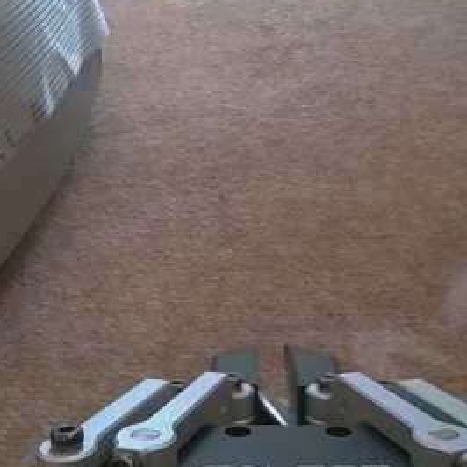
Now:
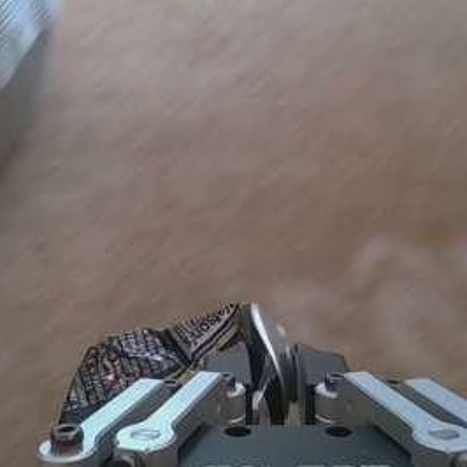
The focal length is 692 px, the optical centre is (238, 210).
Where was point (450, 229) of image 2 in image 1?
out of view
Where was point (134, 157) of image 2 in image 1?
[192, 185]
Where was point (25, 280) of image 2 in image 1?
[75, 330]
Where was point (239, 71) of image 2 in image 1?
[304, 84]
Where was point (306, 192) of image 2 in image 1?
[386, 218]
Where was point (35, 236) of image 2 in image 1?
[87, 279]
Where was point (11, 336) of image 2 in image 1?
[59, 397]
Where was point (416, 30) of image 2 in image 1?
out of view
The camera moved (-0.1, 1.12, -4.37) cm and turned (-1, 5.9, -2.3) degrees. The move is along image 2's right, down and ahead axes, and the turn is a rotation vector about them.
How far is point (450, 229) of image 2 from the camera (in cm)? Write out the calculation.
Match in image 1: out of view, so can't triangulate
Estimated depth ≈ 37.9 cm
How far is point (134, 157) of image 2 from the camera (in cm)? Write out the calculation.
Match in image 1: (192, 185)
Lens distortion: small
Corrected for the turn = (192, 185) rotated by (1, -5.9, 2.3) degrees = (121, 169)
Parallax in x = 121 − 134 = -13 px
Pixels from centre = 121 − 238 = -117 px
Depth = (focal length × move right − pixels from centre × move ahead) ÷ parallax = (692 × (-0.1) − (-117) × (-4.37)) ÷ (-13) = (-69.2 − 511.29) ÷ (-13) = -580.49 ÷ (-13) = 44.7 cm
